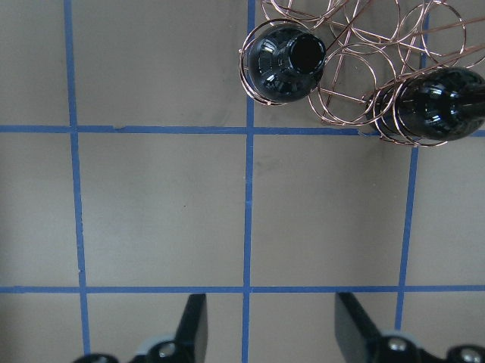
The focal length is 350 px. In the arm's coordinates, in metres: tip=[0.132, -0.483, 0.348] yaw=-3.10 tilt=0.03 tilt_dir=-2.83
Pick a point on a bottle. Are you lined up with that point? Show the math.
Bottle: at (286, 56)
Spot straight below the gripper: (245, 196)
Gap right in the picture ≈ 0.024 m
Gap up in the picture ≈ 0.133 m
Picture right, in the arm's axes = (cos(yaw), sin(yaw)) = (cos(-3.10), sin(-3.10)) = (-0.999, -0.042)
Picture up, in the arm's axes = (-sin(yaw), cos(yaw)) = (0.042, -0.999)
Move = gap right × picture right + gap up × picture up = 0.024 × (-0.999, -0.042) + 0.133 × (0.042, -0.999) = (-0.018, -0.134) m
Goal = tip + move = (0.132, -0.483) + (-0.018, -0.134) = (0.114, -0.617) m
Length of the move = √((-0.018)² + (-0.134)²) = 0.135 m
Lined up (within 0.02 m)? 0.135 ≥ 0.02, so no
